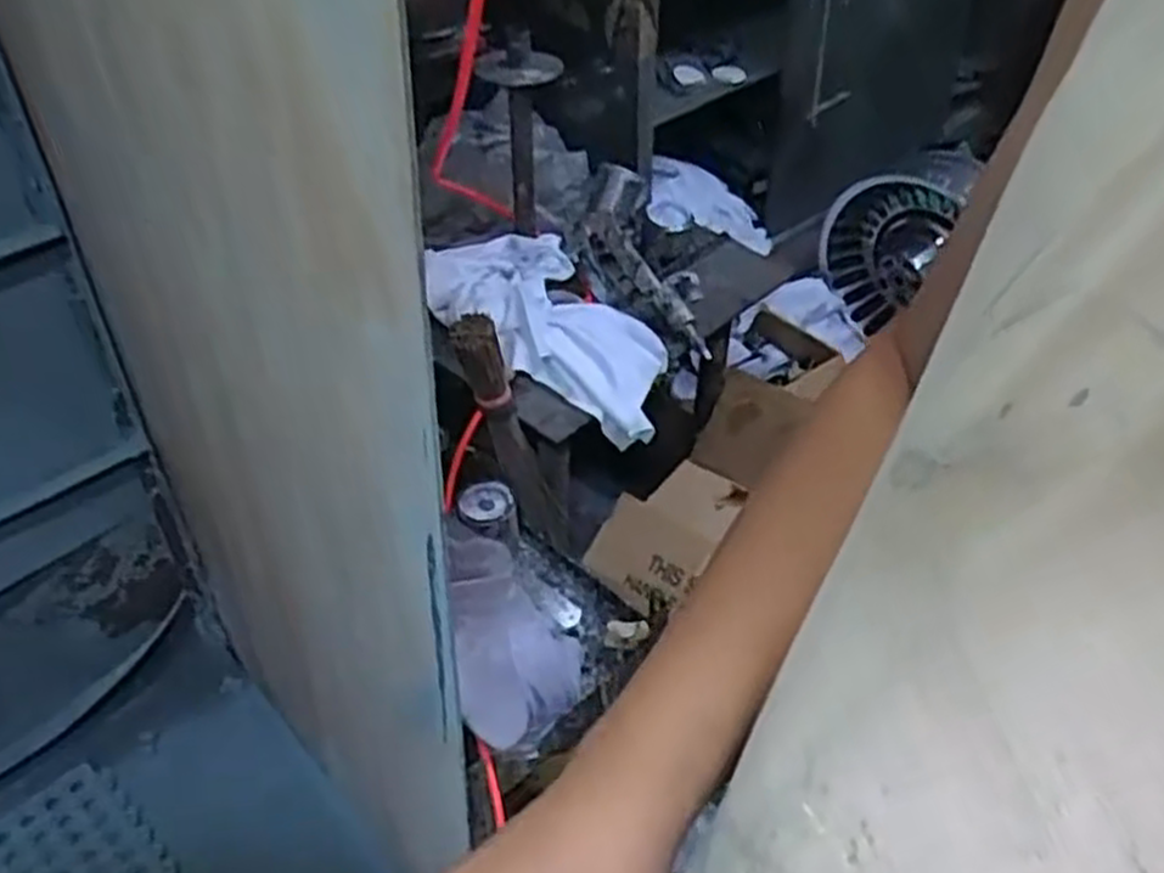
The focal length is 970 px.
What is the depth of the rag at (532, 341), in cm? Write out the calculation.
Endpoints: (423, 266), (654, 431)
Actual size ≈ 36.2 cm
Size in pixels = √((654 − 423)² + (431 − 266)²) = 284 px
Distance from the camera = focal length × actual size ÷ size in pixels = 970 × 36.2 ÷ 284 = 123.6 cm
